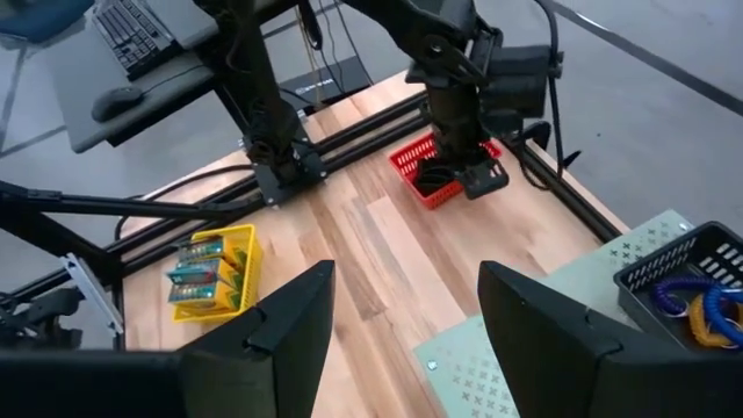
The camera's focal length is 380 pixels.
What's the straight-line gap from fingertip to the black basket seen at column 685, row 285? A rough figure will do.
38 centimeters.
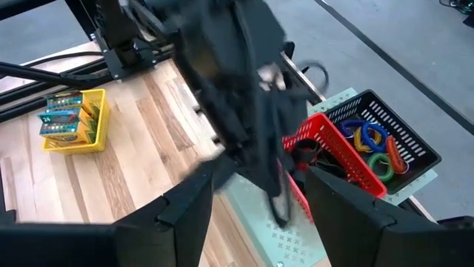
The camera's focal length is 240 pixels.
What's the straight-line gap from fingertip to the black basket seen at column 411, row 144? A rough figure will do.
39 centimeters.
